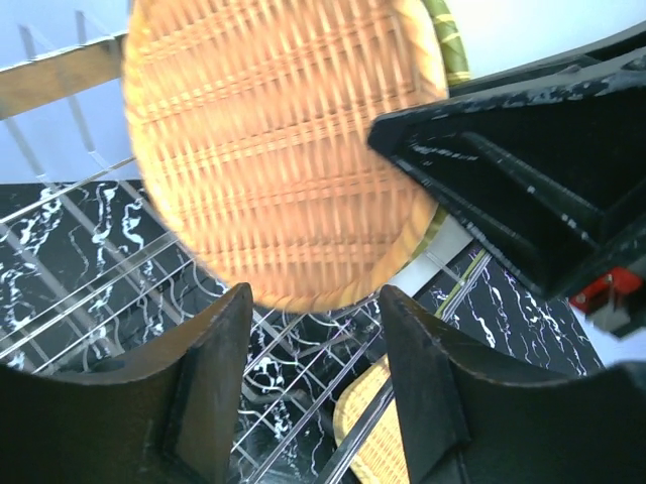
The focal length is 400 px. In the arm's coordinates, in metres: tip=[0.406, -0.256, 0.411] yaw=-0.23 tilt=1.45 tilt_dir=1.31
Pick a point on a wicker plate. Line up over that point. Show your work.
Wicker plate: at (254, 96)
Where the gripper would land: (227, 434)
Error right in the image ≈ -0.036 m (measured in the arm's xy plane; from this camera angle, the point appears right of the landing spot)
Error up in the image ≈ 0.097 m
Image right, in the arm's axes = (cos(yaw), sin(yaw)) = (cos(-0.23), sin(-0.23)) = (0.974, -0.228)
Image up, in the arm's axes = (-sin(yaw), cos(yaw)) = (0.228, 0.974)
Move = error right × image right + error up × image up = -0.036 × (0.974, -0.228) + 0.097 × (0.228, 0.974) = (-0.013, 0.103) m
Target = tip + move = (0.406, -0.256) + (-0.013, 0.103) = (0.393, -0.153) m
Length of the move = √((-0.013)² + 0.103²) = 0.104 m
Lined up already (within 0.02 m)? 0.104 ≥ 0.02, so no
